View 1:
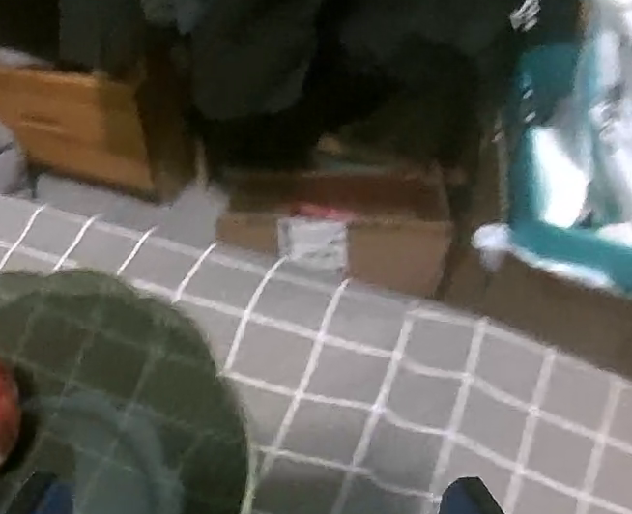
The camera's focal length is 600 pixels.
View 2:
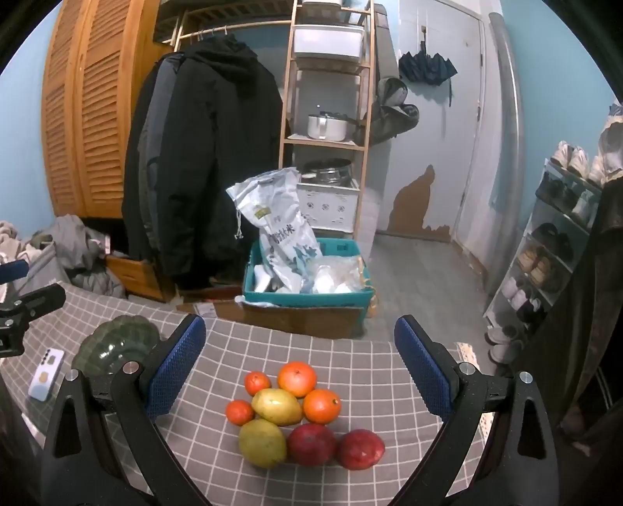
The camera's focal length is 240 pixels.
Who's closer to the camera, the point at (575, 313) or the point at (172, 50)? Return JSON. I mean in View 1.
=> {"estimate": "point at (575, 313)"}
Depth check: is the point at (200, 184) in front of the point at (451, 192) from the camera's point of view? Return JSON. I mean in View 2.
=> {"estimate": true}
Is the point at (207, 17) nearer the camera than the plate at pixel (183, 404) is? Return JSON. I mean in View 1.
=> {"estimate": false}
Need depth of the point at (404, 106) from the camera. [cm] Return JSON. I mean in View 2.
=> {"estimate_cm": 69.4}
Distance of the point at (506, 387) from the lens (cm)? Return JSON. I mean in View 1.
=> {"estimate_cm": 28.4}
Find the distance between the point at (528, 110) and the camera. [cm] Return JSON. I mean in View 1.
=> {"estimate_cm": 47.6}
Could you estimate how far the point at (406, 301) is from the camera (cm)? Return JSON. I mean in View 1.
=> {"estimate_cm": 31.9}
